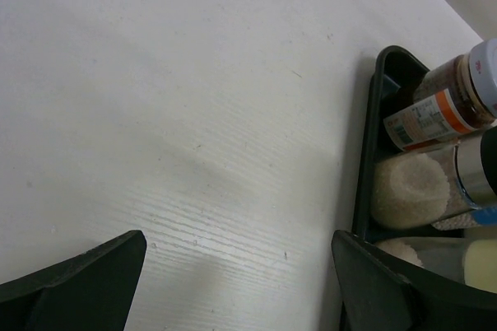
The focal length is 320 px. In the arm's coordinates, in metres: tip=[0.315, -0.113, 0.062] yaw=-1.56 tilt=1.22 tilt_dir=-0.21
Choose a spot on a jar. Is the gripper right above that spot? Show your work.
Jar: pixel (468, 92)
Spot straight below the gripper: (196, 250)
Gap right in the image ≈ 0.173 m
Gap up in the image ≈ 0.118 m
Image right, in the arm's axes = (cos(yaw), sin(yaw)) = (cos(-1.56), sin(-1.56)) = (0.011, -1.000)
Image up, in the arm's axes = (-sin(yaw), cos(yaw)) = (1.000, 0.011)
Move = gap right × image right + gap up × image up = 0.173 × (0.011, -1.000) + 0.118 × (1.000, 0.011) = (0.120, -0.172) m
New position = tip + move = (0.315, -0.113) + (0.120, -0.172) = (0.435, -0.285) m
Length of the move = √(0.120² + (-0.172)²) = 0.210 m
Lined up (within 0.02 m)? 0.210 ≥ 0.02, so no
